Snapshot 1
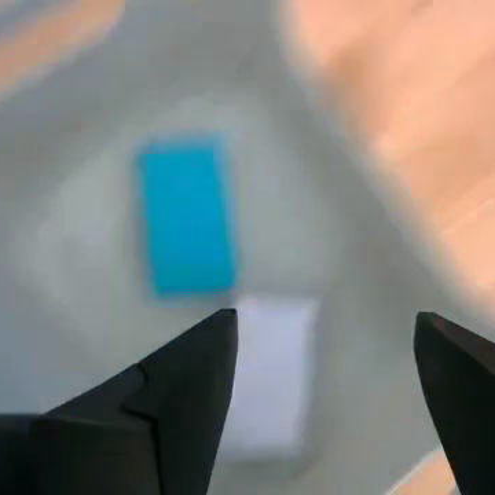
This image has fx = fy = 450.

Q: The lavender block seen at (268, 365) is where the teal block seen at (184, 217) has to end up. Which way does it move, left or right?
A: Right
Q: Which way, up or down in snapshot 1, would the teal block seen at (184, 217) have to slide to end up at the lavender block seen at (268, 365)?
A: Down
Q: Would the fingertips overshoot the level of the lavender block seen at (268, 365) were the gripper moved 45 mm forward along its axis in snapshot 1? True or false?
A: False
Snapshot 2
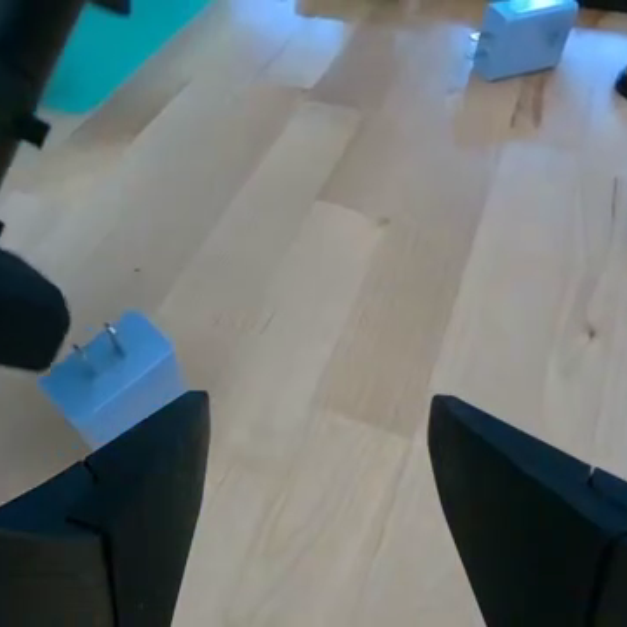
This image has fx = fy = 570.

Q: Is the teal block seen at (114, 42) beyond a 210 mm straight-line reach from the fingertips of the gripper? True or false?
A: True
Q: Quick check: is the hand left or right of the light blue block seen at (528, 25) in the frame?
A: Left
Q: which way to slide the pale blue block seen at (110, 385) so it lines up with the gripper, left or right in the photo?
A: Right
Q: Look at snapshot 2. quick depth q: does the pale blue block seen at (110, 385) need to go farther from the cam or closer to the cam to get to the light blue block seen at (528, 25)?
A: Farther
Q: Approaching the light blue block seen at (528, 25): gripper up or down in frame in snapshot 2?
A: Up
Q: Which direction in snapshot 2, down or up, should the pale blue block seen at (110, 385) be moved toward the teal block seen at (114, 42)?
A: Up
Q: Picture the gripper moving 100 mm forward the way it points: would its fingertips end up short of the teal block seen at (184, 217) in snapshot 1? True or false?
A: False
